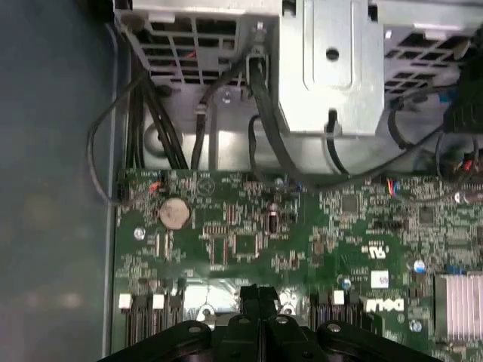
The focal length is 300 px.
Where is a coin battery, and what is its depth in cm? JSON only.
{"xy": [173, 214], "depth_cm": 20.0}
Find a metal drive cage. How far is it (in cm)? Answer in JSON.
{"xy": [332, 67], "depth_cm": 13.3}
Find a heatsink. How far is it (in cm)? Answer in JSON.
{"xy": [461, 302], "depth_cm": 20.8}
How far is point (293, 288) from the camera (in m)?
0.209
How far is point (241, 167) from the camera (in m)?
0.225
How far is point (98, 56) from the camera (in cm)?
17.3
